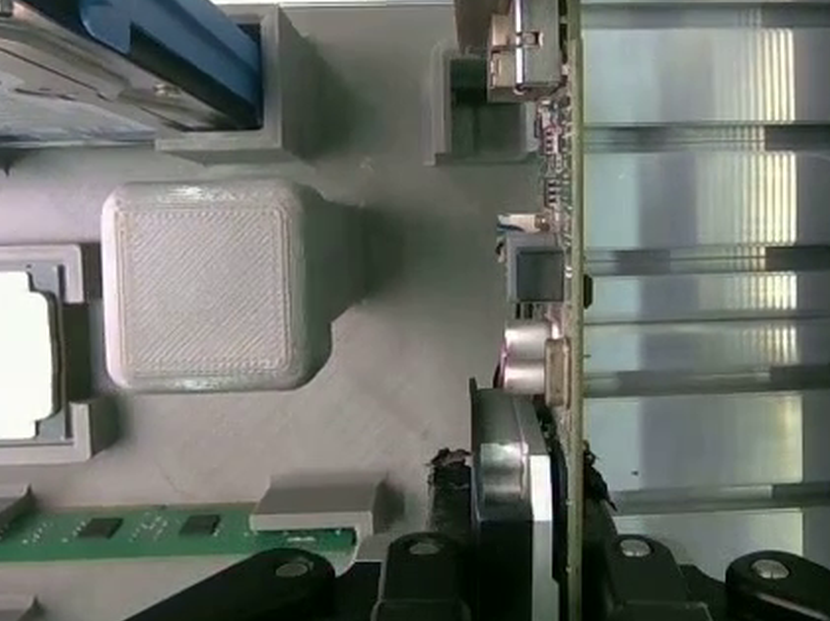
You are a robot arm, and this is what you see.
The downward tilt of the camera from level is 84°.
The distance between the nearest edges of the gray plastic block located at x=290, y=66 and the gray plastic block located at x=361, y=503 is 9.7 centimeters.
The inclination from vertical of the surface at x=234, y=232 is 87°.
